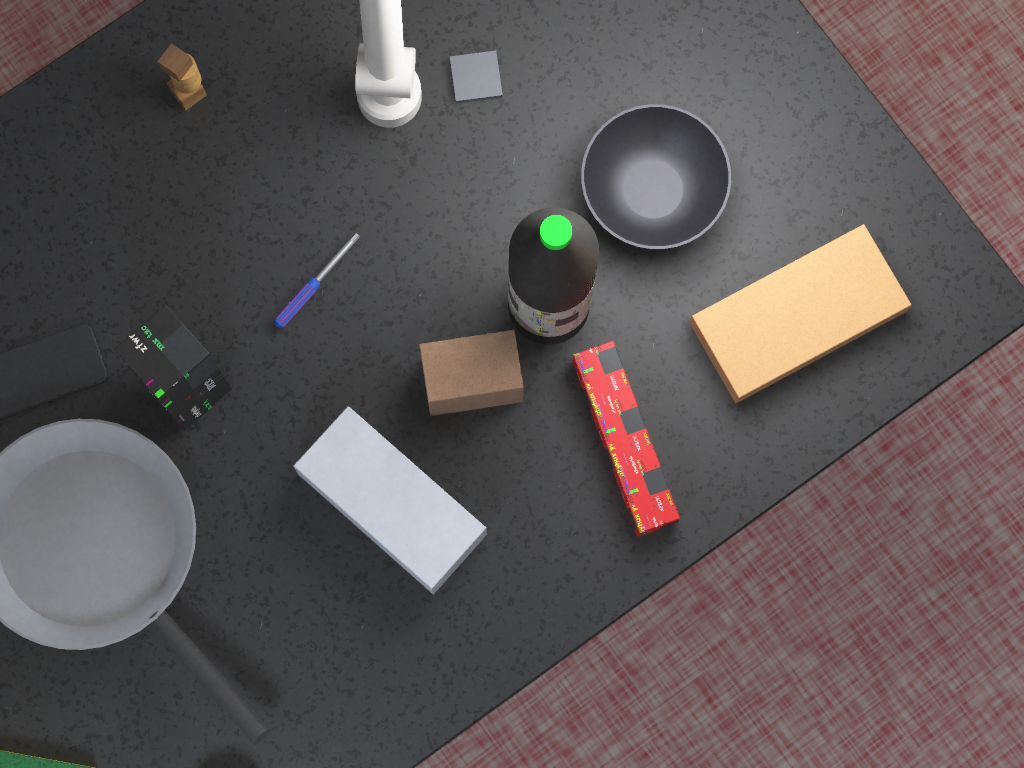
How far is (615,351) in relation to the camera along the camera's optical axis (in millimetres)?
2344

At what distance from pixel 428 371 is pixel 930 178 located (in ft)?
1.950

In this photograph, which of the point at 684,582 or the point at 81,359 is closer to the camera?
the point at 81,359

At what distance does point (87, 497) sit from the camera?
234.4 centimetres

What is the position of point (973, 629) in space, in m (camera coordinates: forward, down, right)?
(3.028, 0.334, 0.628)

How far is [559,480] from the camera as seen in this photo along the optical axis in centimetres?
235.4

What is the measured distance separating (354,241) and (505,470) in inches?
11.66

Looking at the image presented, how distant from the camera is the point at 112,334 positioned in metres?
2.381

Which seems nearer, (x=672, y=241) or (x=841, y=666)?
(x=672, y=241)

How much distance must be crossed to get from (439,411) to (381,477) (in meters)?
0.105

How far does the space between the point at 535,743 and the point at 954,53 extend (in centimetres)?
114.5

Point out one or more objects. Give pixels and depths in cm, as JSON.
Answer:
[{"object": "bottle", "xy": [551, 274], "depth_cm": 213.0}, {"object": "box", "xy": [472, 372], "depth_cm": 229.1}]

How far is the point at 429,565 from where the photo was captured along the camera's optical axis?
227.5 cm

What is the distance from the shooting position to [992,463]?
307.1 cm

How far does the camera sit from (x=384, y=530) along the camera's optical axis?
2281 mm

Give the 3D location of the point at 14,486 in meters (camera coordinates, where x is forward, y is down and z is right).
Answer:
(2.342, 0.108, -0.524)

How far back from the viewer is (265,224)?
7.889ft
